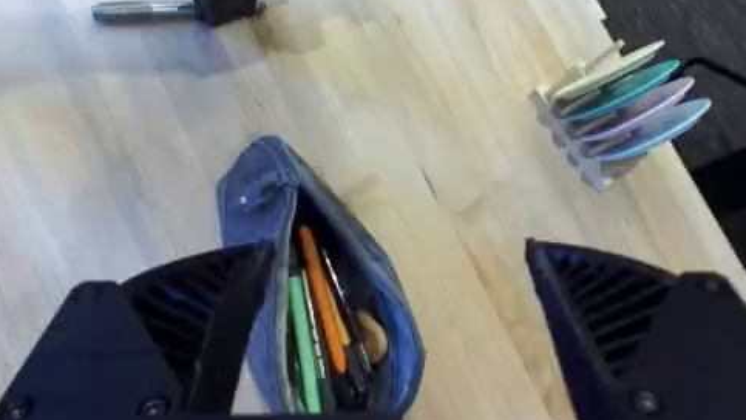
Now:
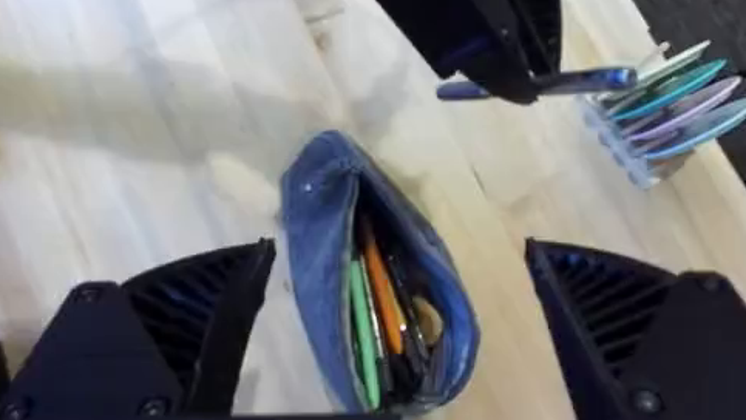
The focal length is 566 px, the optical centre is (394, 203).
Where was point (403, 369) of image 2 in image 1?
[346, 388]
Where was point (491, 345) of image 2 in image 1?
[440, 359]
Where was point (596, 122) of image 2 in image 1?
[550, 121]
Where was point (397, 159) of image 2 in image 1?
[341, 163]
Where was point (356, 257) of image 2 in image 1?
[296, 272]
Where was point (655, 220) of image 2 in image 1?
[608, 221]
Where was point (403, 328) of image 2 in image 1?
[347, 346]
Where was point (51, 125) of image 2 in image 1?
out of view
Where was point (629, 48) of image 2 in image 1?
[585, 43]
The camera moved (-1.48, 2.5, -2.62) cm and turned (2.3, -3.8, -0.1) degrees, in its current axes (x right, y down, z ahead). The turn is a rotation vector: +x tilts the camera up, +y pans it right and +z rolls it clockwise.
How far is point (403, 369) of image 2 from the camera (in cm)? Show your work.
In image 1: (346, 388)
Lens distortion: small
With the camera's turn undone = (346, 388) rotated by (-2.3, 3.8, 0.1) degrees = (383, 413)
Disparity in y = 413 - 369 = 44 px
Pixels from centre = 413 - 203 = 210 px
Depth = (focal length × move down - pixels from centre × move ahead) / disparity = (566 × 2.5 - 210 × (-2.62)) / 44 = (1415 - (-550.2)) / 44 = 1965.2 / 44 = 44.7 cm
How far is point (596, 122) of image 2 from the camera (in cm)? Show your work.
In image 1: (550, 121)
Lens distortion: small
With the camera's turn undone = (550, 121) rotated by (-2.3, 3.8, 0.1) degrees = (590, 143)
Disparity in y = 143 - 122 = 21 px
Pixels from centre = 143 - 203 = -60 px
Depth = (focal length × move down - pixels from centre × move ahead) / disparity = (566 × 2.5 - (-60) × (-2.62)) / 21 = (1415 - 157.2) / 21 = 1257.8 / 21 = 59.9 cm
